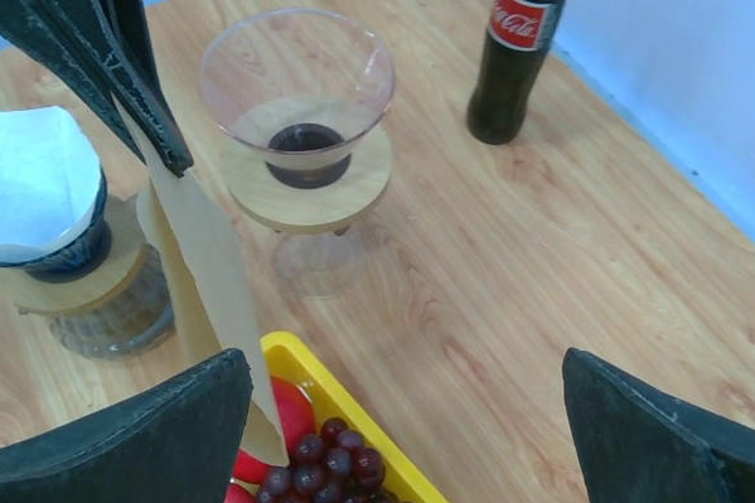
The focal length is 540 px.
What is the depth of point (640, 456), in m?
0.10
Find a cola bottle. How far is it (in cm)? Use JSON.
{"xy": [521, 56], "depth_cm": 48.9}
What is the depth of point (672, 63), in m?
0.59
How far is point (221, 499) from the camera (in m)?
0.13
